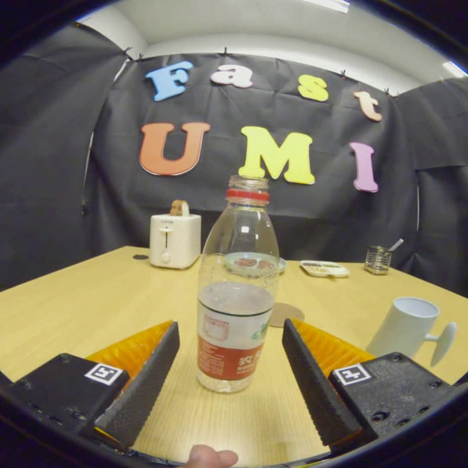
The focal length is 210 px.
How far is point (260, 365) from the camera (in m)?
0.23
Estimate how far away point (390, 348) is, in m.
0.18
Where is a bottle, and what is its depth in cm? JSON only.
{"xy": [240, 254], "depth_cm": 14.3}
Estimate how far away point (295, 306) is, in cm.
40.0
